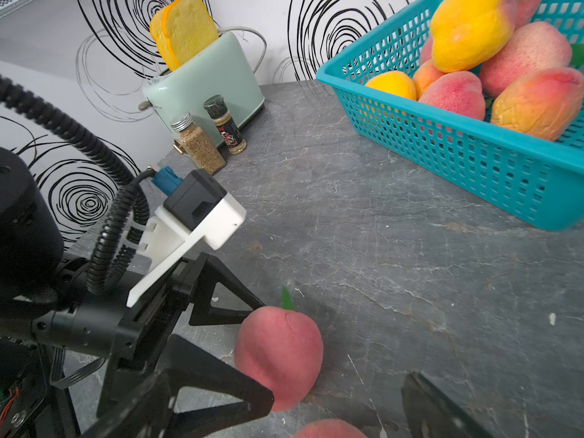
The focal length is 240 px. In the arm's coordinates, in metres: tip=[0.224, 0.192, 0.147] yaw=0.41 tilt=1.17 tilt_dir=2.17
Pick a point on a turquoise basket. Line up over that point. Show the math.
Turquoise basket: at (547, 181)
Going straight down, the gripper lands at: (358, 392)
Error right in the picture ≈ 0.163 m
Error up in the picture ≈ 0.110 m
Picture right, in the arm's axes = (cos(yaw), sin(yaw)) = (cos(0.41), sin(0.41)) = (0.917, 0.399)
Picture up, in the arm's axes = (-sin(yaw), cos(yaw)) = (-0.399, 0.917)
Move = error right × picture right + error up × picture up = 0.163 × (0.917, 0.399) + 0.110 × (-0.399, 0.917) = (0.106, 0.166) m
Goal = tip + move = (0.224, 0.192) + (0.106, 0.166) = (0.330, 0.358) m
Length of the move = √(0.106² + 0.166²) = 0.197 m
Lined up before moving (within 0.02 m)? 0.197 ≥ 0.02, so no
